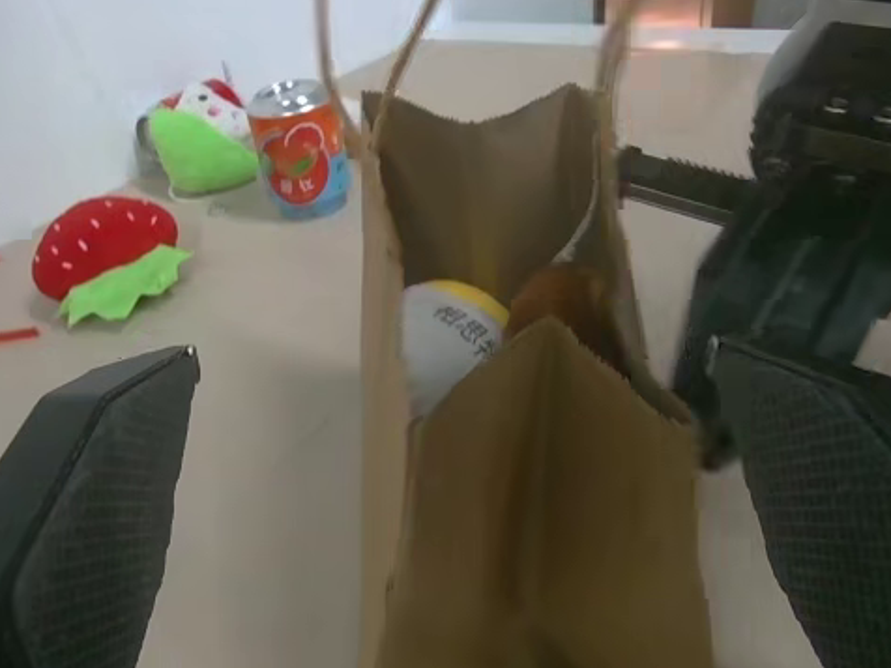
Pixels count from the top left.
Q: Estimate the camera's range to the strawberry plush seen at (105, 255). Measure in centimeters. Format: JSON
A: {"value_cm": 46.6}
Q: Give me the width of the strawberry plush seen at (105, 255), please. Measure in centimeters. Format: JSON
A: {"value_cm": 9.2}
